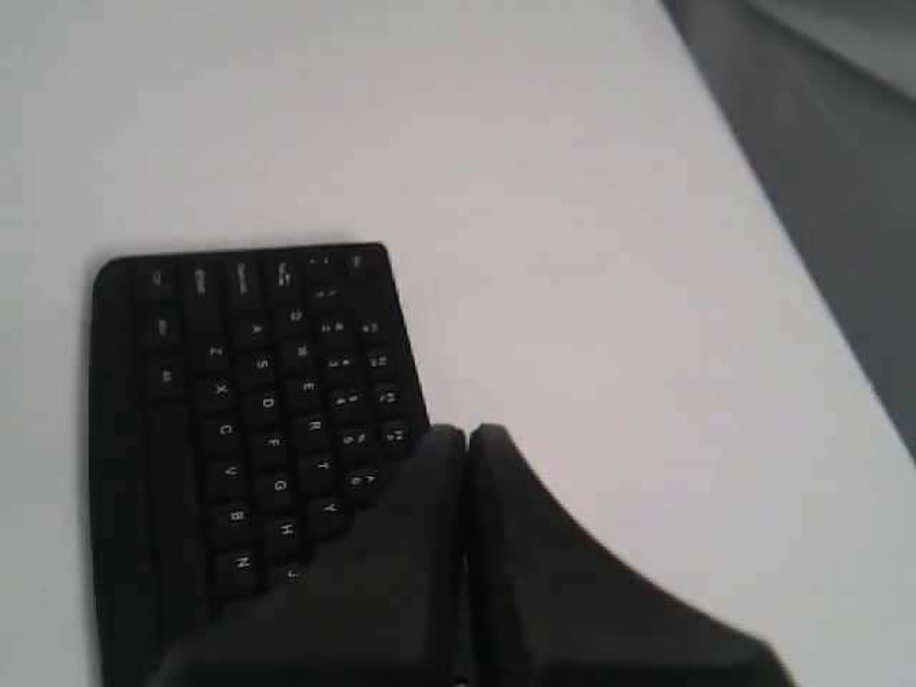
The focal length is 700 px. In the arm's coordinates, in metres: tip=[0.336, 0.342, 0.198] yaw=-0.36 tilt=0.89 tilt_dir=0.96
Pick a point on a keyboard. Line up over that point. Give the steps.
Keyboard: pixel (245, 415)
Spot straight below the gripper: (297, 625)
Error right in the image ~ -0.036 m
Error up in the image ~ 0.082 m
Image right, in the arm's axes = (cos(yaw), sin(yaw)) = (cos(-0.36), sin(-0.36)) = (0.936, -0.352)
Image up, in the arm's axes = (-sin(yaw), cos(yaw)) = (0.352, 0.936)
Move = error right * image right + error up * image up = -0.036 * (0.936, -0.352) + 0.082 * (0.352, 0.936) = (-0.005, 0.089) m
Goal = tip + move = (0.336, 0.342) + (-0.005, 0.089) = (0.331, 0.431) m
Length of the move = sqrt((-0.005)**2 + 0.089**2) = 0.089 m
Already lined up (within 0.02 m)? 0.089 >= 0.02, so no
